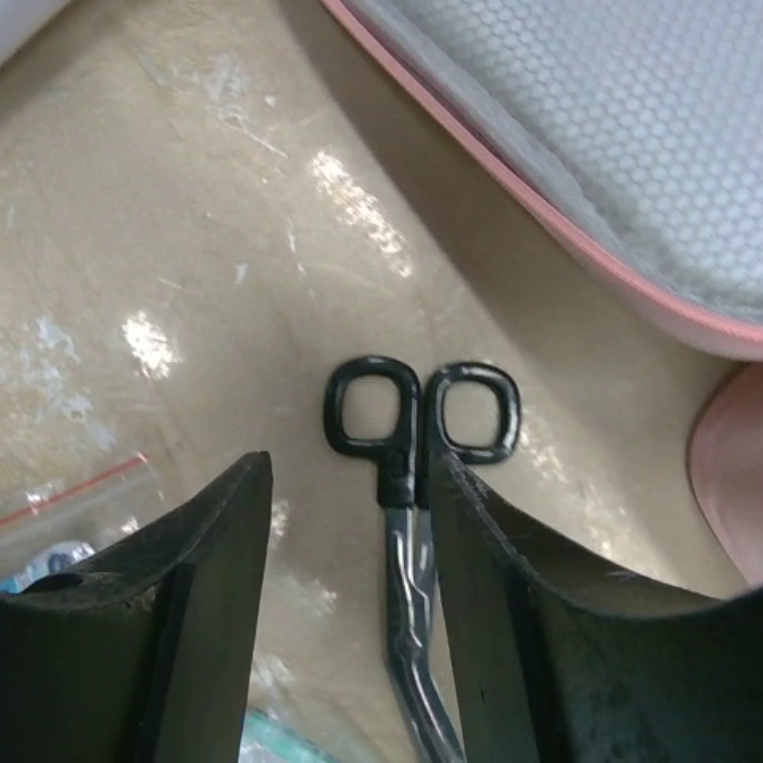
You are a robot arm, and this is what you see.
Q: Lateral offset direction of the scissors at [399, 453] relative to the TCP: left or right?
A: right
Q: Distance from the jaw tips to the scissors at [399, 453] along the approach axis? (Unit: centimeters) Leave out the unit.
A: 3.1
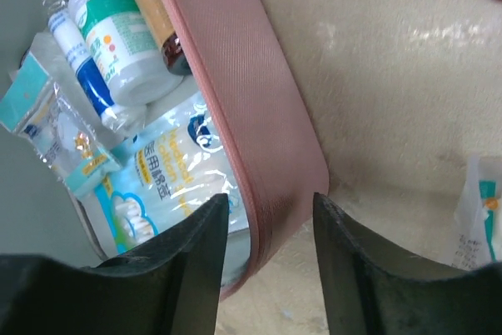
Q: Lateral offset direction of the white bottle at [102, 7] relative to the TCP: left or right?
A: left
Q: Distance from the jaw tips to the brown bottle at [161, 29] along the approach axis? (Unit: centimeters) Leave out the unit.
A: 7.7
